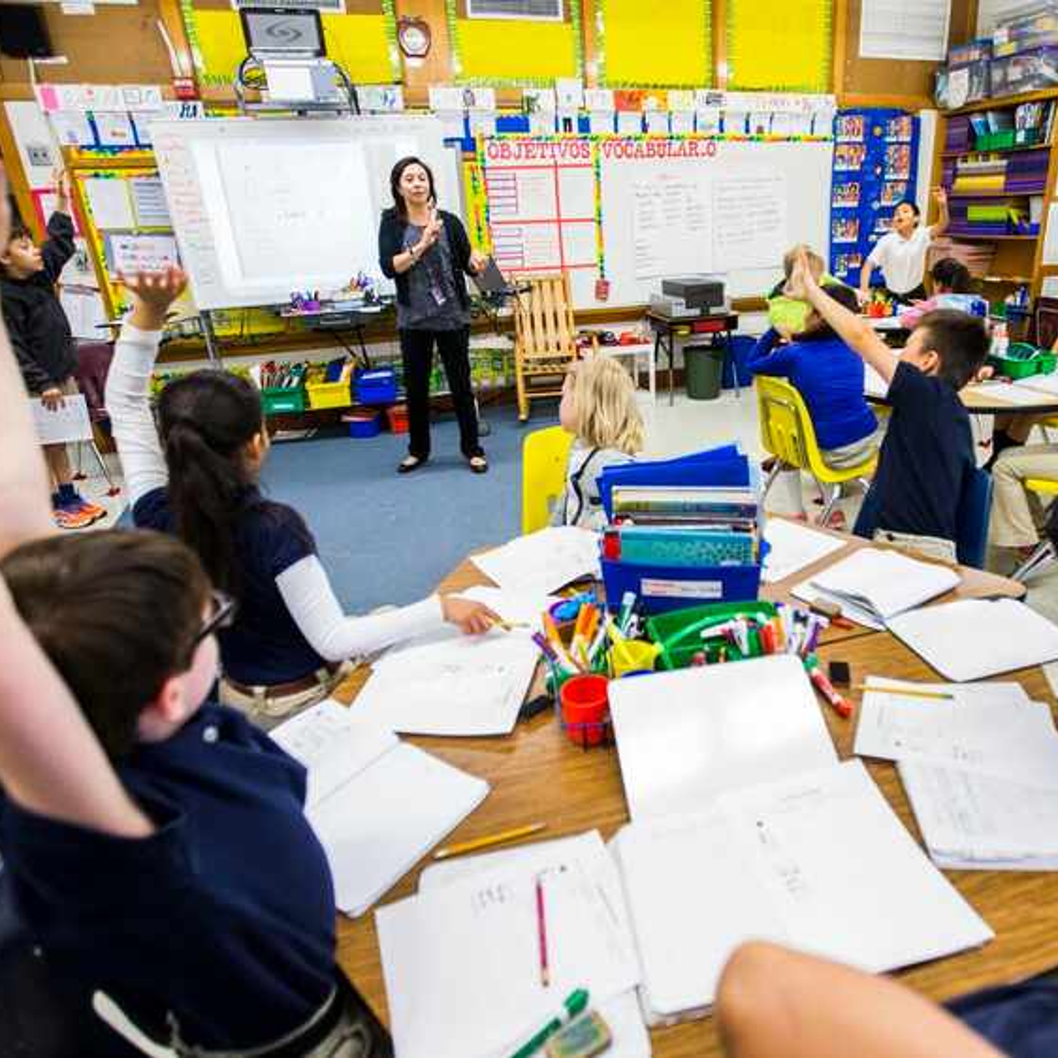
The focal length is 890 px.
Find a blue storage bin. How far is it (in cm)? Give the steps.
Position in the image: (678, 584)
Edge pixels: (607, 586), (759, 584)
Size in the image = √((759 − 607)² + (586 − 584)²) = 152 px
Actual size ≈ 21.4 cm
Distance = focal length × actual size ÷ size in the image = 890 × 21.4 ÷ 152 = 125.3 cm
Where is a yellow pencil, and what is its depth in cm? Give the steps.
Position in the image: (488, 840)
Edge pixels: (433, 855), (545, 825)
Size in the image = √((545 − 433)² + (855 − 825)²) = 116 px
Actual size ≈ 11.6 cm
Distance = focal length × actual size ÷ size in the image = 890 × 11.6 ÷ 116 = 89.0 cm
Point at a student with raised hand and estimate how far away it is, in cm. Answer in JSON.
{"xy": [108, 720], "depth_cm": 61.5}
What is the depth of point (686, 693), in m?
1.08
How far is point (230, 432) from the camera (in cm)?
125.0
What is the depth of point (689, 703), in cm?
106.5
